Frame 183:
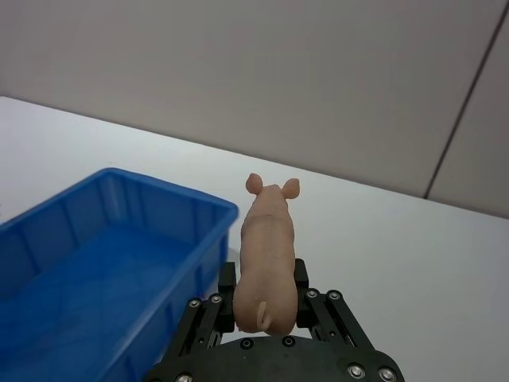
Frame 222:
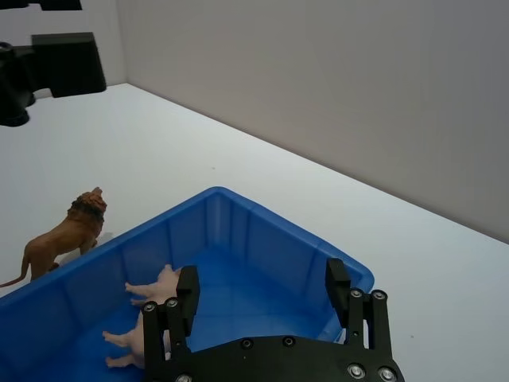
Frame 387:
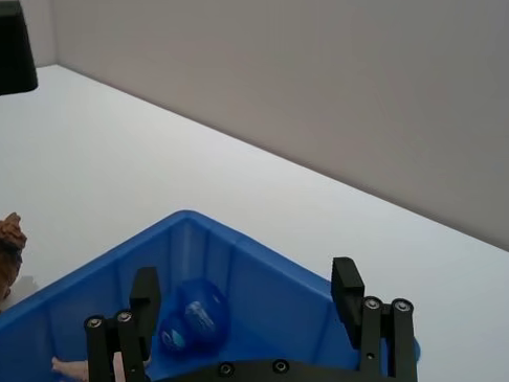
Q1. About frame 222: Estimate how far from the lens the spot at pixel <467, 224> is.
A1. 0.428 meters.

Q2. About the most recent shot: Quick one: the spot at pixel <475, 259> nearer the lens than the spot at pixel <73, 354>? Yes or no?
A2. No.

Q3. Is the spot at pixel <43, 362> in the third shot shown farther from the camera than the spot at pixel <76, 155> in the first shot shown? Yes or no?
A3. No.

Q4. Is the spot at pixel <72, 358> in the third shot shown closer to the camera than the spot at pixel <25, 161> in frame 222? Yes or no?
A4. Yes.

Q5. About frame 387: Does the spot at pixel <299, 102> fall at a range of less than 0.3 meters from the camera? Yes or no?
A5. No.

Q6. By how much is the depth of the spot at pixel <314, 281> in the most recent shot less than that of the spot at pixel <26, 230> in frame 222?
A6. 0.106 meters.

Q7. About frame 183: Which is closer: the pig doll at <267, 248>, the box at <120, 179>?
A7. The pig doll.

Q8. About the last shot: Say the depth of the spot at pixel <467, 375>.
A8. 0.306 meters.

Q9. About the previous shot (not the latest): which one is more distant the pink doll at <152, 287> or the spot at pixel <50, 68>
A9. The pink doll at <152, 287>.

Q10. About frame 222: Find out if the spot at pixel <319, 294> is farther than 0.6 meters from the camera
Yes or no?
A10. No.

